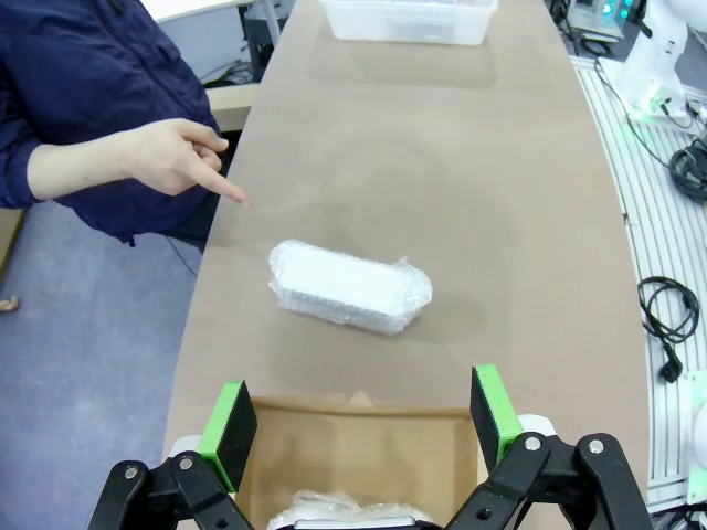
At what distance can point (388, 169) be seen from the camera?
558 millimetres

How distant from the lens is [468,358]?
444 mm

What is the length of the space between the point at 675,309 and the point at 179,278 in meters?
1.694

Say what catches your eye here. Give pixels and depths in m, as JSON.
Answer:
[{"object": "box", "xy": [354, 453], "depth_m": 0.406}]

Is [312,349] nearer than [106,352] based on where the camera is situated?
Yes

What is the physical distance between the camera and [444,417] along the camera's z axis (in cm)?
41.5

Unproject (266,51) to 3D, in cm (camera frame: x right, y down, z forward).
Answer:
(-41.7, -101.4, 162.7)

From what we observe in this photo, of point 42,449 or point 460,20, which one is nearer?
point 460,20

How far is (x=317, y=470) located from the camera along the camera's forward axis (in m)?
0.400

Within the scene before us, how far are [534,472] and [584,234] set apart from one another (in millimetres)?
505

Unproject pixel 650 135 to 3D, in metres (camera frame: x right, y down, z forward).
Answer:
(0.692, -0.323, 0.732)

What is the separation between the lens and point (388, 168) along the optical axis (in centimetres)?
55.8

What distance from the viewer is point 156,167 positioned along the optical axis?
36.9 cm

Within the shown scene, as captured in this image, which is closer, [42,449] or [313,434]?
[313,434]

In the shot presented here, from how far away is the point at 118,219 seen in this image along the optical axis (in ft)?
1.999

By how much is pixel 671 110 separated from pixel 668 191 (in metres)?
0.263

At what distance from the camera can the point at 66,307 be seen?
1.585m

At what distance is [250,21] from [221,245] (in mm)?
1425
